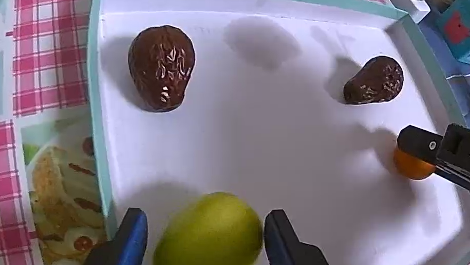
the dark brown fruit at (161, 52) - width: 1.3 inches.
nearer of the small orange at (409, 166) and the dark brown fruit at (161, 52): The dark brown fruit.
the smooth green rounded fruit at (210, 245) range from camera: 4.1 inches.
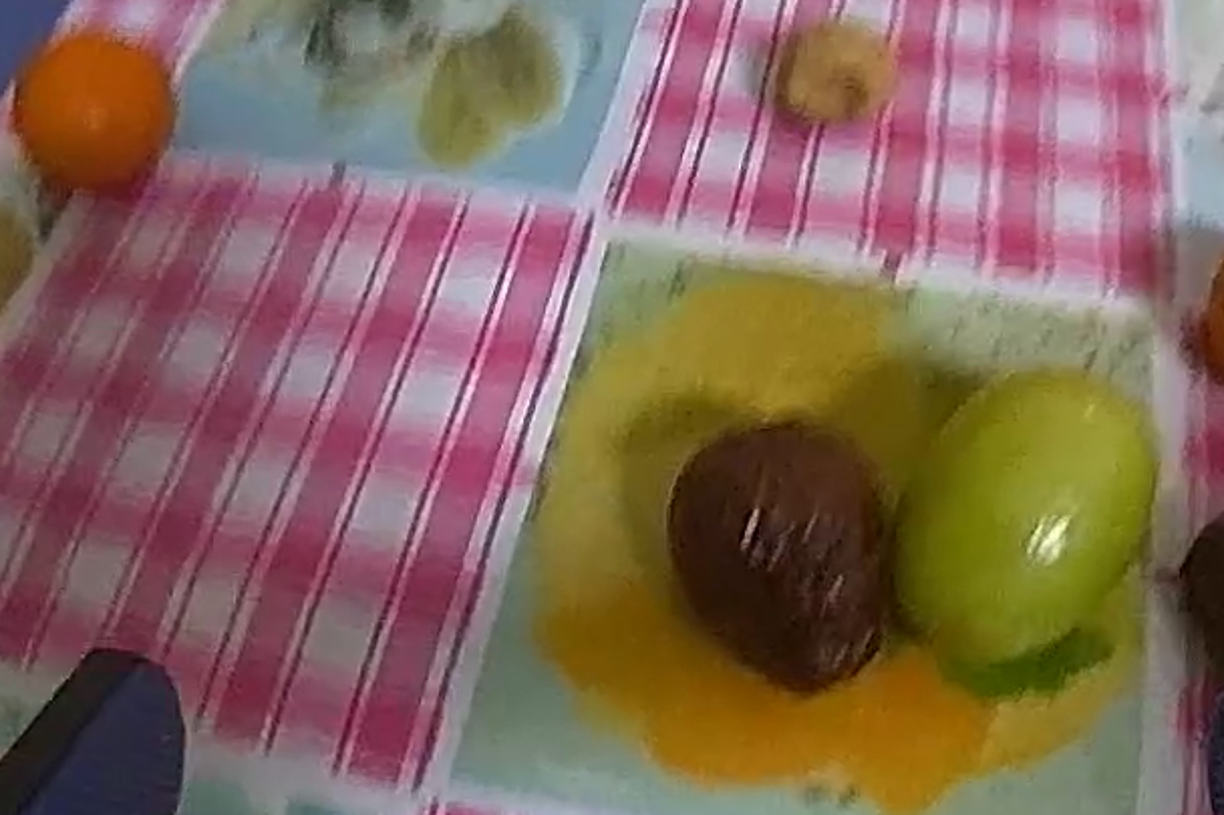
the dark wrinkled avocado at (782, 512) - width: 1.3 inches.
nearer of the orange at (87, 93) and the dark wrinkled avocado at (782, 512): The dark wrinkled avocado.
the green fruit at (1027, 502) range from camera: 7.1 inches.
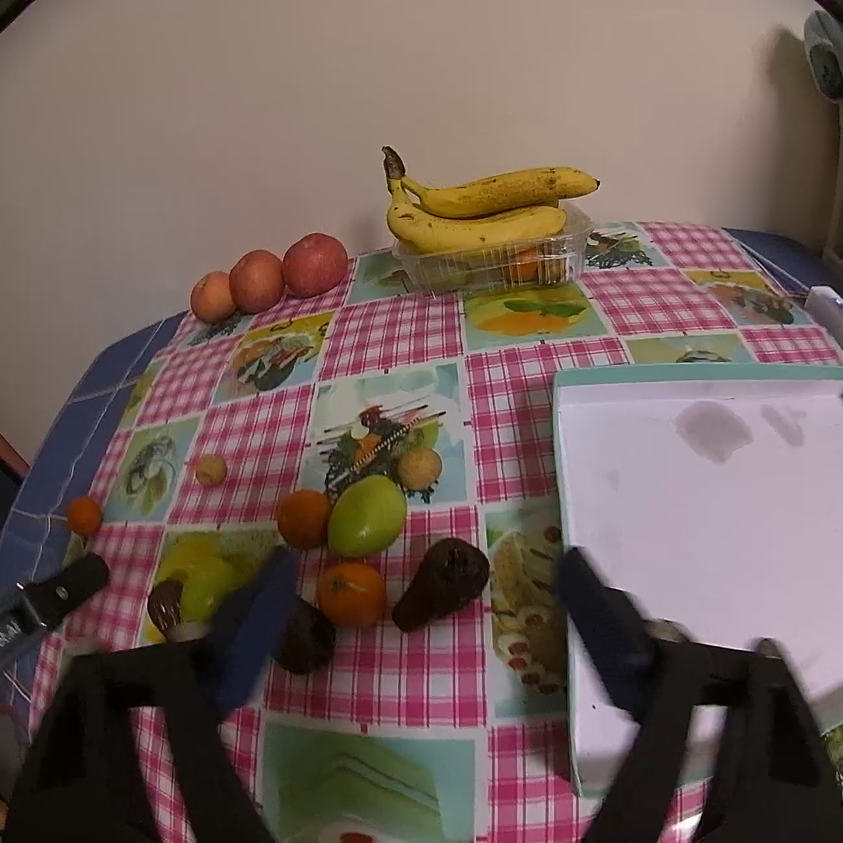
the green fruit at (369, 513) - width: 1.5 inches.
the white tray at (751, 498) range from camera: 7.0 inches.
